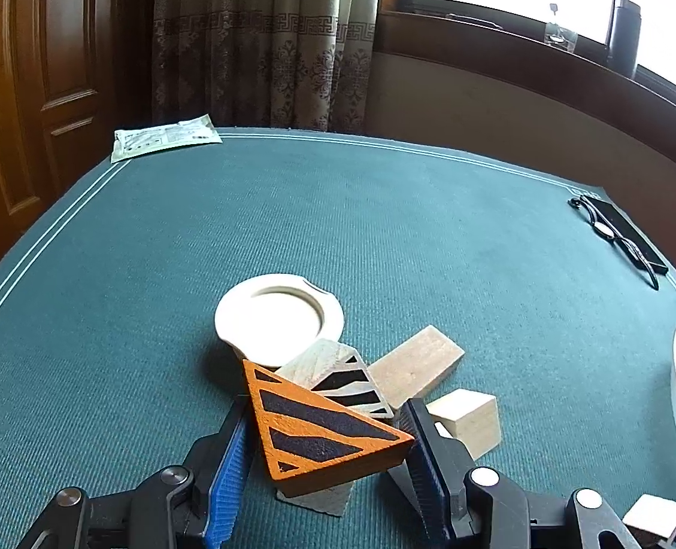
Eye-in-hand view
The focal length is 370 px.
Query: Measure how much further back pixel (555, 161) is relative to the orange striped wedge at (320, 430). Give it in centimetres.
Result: 56.8
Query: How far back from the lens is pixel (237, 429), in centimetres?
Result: 9.4
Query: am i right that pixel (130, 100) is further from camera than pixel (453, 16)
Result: Yep.
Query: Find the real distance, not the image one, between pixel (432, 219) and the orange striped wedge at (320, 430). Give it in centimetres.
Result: 27.3
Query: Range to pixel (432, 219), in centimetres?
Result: 33.3
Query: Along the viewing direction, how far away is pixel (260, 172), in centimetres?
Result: 37.0
